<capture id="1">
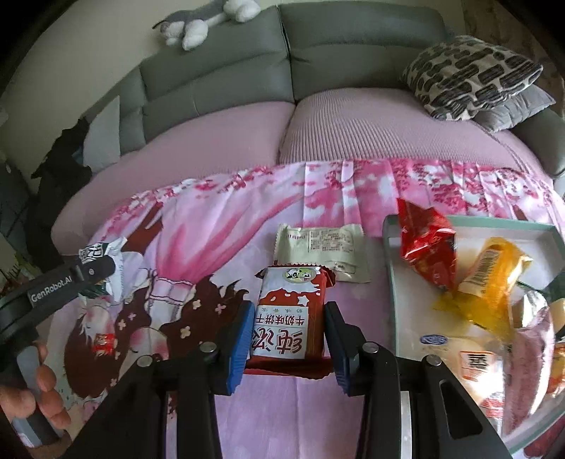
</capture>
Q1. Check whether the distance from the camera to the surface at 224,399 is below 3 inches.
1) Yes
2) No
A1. 2

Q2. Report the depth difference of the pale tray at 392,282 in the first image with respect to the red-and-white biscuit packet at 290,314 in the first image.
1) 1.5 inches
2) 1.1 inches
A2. 2

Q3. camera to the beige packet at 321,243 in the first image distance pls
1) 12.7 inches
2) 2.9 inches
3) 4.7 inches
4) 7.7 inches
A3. 4

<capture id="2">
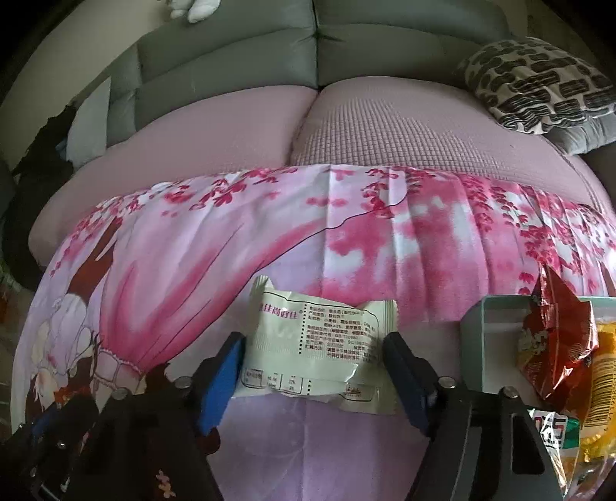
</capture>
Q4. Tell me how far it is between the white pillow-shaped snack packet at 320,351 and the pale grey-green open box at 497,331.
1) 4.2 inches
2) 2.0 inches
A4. 1

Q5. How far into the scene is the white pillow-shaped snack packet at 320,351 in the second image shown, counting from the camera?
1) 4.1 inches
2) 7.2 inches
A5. 1

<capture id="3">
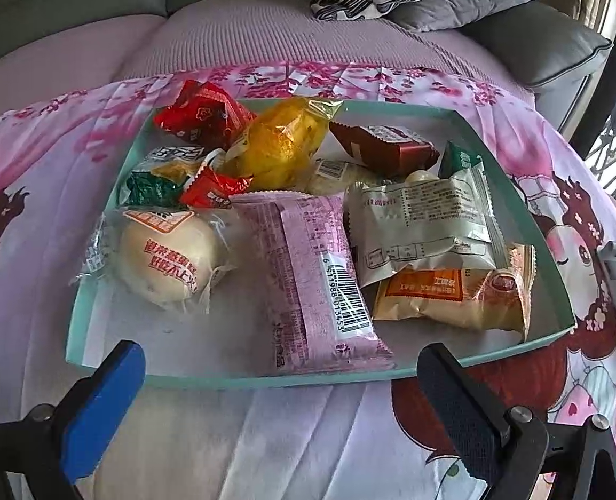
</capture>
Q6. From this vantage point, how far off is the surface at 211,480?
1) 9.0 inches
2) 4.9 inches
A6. 2

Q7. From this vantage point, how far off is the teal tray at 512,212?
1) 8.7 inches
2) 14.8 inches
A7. 1

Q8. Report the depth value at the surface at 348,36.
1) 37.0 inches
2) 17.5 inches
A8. 2

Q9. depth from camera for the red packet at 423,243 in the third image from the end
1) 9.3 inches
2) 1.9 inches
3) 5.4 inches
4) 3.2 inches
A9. 3

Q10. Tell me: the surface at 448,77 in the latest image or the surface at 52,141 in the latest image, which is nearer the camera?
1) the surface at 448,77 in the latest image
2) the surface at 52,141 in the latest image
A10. 2

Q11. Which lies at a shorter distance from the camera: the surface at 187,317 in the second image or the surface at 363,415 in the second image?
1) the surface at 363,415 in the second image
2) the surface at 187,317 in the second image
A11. 1

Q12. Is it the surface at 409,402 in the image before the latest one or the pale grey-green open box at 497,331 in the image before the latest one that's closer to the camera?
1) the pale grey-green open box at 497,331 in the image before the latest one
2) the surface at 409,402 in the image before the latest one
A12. 2

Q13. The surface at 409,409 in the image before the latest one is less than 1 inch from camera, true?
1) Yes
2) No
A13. 2

